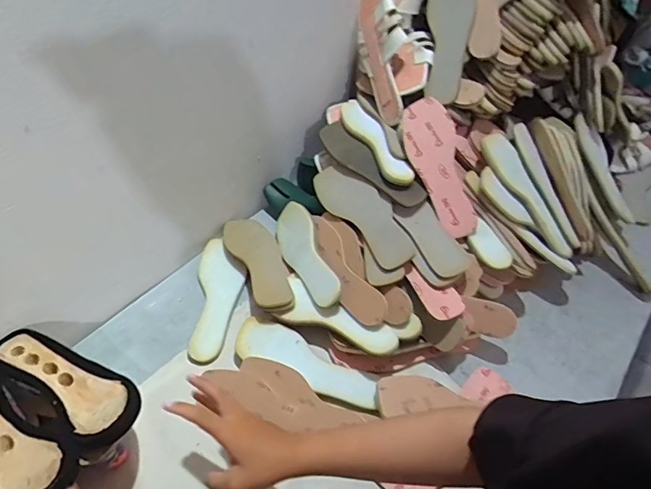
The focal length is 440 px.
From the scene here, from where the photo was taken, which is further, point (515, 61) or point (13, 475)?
point (515, 61)

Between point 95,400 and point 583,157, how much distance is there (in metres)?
0.876

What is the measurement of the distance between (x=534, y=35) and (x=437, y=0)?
6.95 inches

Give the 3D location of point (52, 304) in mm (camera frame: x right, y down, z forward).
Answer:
(-398, 87, 637)

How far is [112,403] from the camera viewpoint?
0.526 meters

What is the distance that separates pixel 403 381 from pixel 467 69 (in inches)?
20.55

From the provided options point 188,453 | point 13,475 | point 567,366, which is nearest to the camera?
point 13,475

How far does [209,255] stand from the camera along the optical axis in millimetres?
801

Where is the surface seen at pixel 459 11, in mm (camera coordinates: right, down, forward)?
(217, -377, 707)

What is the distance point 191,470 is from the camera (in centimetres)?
57.7

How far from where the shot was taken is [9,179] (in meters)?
0.495

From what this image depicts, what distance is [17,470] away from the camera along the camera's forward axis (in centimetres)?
48.1

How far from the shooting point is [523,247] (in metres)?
0.716

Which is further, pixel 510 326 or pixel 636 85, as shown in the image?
pixel 636 85

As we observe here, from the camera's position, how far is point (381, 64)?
75.8 centimetres

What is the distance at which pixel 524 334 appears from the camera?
71.3 cm

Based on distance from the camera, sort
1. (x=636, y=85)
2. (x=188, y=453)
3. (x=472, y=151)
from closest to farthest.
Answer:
(x=188, y=453) → (x=472, y=151) → (x=636, y=85)

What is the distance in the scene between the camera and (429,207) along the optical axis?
0.703m

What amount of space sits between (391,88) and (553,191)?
1.084ft

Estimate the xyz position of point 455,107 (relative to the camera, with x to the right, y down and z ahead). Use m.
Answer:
(0.216, -0.227, 0.727)

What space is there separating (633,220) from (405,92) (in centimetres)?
49.2

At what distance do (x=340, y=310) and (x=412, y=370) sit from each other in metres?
0.141

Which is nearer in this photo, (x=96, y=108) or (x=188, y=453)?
(x=96, y=108)
